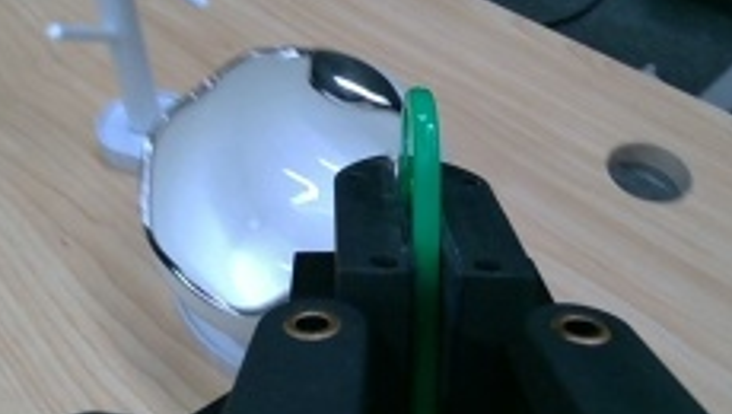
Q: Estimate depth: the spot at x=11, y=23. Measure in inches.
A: 19.6
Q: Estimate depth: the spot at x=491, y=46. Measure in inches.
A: 19.5
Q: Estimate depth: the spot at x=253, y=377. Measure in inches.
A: 2.6
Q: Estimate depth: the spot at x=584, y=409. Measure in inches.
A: 2.4
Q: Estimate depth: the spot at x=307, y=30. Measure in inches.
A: 19.8
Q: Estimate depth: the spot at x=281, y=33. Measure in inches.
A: 19.7
